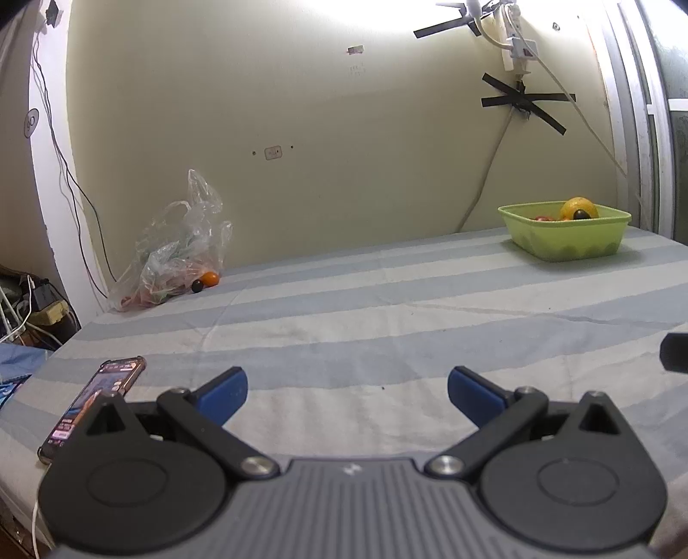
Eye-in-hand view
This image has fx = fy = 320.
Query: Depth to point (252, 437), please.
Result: 7.6 in
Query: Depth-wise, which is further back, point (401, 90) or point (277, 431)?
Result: point (401, 90)
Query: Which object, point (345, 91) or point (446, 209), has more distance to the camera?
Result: point (446, 209)
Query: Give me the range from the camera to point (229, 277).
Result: 23.5 in
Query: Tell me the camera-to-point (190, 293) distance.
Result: 21.5 in
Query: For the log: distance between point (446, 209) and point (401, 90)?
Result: 9.9 in
